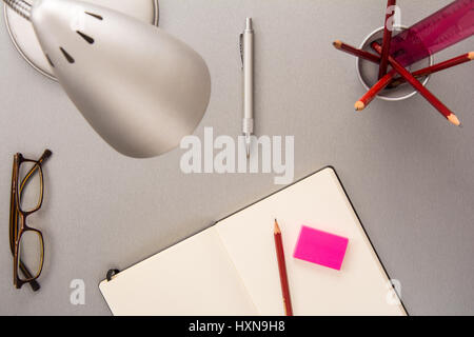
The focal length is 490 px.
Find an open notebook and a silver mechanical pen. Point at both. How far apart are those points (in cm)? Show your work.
Open notebook: pixel (253, 262), depth: about 51.1 cm
Silver mechanical pen: pixel (248, 81), depth: about 50.1 cm
Gap across the image: about 18.6 cm
Depth gap = 51.1 - 50.1 = 1.0 cm
Straight-line distance = sqrt(gap across the image^2 + depth gap^2) = sqrt(18.6^2 + 1.0^2) = 18.6 cm
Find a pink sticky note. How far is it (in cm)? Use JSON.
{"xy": [320, 248], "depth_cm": 50.3}
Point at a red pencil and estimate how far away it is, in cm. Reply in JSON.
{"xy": [282, 271], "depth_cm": 50.2}
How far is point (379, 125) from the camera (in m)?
0.507
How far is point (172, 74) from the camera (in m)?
0.305
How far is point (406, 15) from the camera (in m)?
0.496
